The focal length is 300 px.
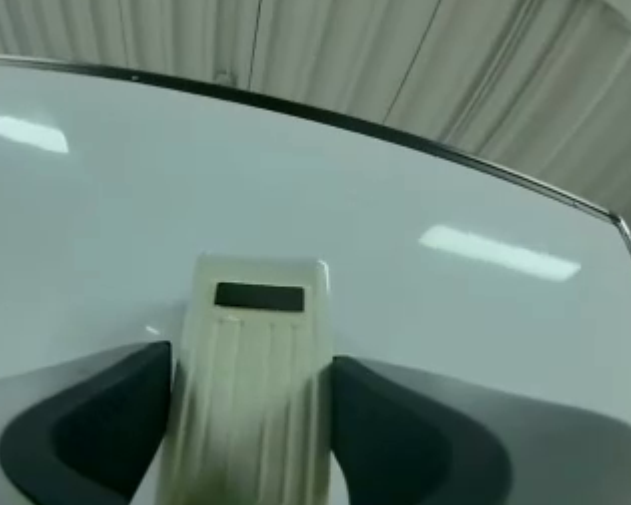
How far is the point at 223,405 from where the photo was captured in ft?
0.292

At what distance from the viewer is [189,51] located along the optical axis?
1.138 meters

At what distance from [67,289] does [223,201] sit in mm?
93

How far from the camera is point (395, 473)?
2.66 inches

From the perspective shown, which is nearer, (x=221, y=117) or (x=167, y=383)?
(x=167, y=383)

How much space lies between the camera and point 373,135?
23.3cm

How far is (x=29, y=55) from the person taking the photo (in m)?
1.087

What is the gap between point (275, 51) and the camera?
1.140 m

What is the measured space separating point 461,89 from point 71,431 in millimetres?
1566

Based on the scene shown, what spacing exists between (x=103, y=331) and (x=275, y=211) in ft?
0.348

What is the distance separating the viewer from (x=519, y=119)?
1.289 m

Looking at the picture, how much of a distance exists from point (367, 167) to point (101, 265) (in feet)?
0.580

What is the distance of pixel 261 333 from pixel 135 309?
63 mm

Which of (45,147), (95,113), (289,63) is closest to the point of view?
(45,147)

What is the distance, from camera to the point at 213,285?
102 mm

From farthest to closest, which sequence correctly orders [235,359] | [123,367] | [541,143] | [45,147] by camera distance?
[541,143] → [45,147] → [235,359] → [123,367]

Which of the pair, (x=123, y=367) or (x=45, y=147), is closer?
(x=123, y=367)

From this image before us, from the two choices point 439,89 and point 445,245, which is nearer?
point 445,245

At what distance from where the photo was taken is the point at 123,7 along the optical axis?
37.07 inches

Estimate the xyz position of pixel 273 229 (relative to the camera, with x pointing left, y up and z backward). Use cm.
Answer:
(2.2, 1.2, -16.0)

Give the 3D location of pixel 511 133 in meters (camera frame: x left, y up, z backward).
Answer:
(-1.011, 0.559, -1.358)

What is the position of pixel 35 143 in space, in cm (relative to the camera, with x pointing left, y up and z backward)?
(19.2, 7.0, -14.5)

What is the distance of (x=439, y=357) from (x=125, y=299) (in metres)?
0.149
